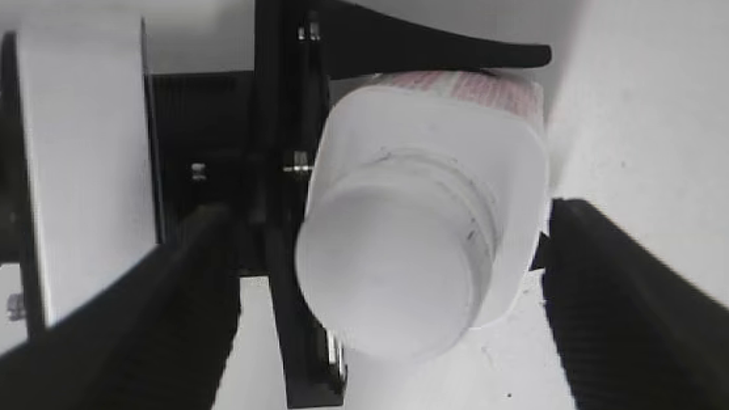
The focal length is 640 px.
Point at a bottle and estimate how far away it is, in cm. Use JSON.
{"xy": [428, 203], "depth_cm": 12.6}
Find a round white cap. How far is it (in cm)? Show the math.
Location: (392, 257)
Edge pixels: (325, 195), (463, 333)
Size in the image = sqrt((463 - 325)**2 + (333 - 195)**2) = 195 px
Actual size ~ 3.9 cm
Distance from the camera = focal length * actual size / size in the image = 640 * 3.9 / 195 = 12.8 cm
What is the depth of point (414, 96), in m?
0.153
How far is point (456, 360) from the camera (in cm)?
27.5
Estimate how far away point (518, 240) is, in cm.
14.7
